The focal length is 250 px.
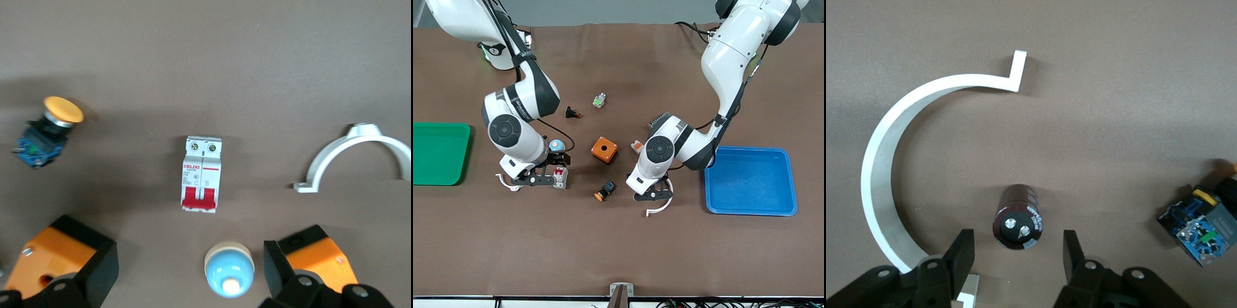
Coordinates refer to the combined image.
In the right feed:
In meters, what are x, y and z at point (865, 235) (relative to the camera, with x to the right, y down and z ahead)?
(-0.130, 0.061, 0.191)

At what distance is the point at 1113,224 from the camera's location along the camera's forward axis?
0.645 ft

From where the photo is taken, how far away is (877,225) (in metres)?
0.17

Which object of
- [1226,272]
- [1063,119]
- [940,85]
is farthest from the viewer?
[1226,272]

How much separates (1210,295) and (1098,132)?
0.559ft

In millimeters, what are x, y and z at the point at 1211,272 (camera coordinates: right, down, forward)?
(149, 97, 206)

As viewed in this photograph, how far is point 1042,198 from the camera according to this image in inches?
7.53

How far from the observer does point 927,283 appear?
96 mm

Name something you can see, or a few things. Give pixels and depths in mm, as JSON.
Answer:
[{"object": "capacitor", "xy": [1018, 225], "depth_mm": 143}]

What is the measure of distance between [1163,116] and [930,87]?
164mm

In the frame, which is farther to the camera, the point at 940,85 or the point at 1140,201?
the point at 1140,201

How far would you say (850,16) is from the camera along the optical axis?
0.549ft

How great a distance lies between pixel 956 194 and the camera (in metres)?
0.19

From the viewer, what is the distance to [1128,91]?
181 mm

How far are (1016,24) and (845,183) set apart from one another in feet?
0.56

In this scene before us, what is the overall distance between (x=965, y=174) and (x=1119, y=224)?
0.413 ft

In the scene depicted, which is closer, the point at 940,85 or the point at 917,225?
the point at 940,85

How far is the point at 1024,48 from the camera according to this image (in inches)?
6.84
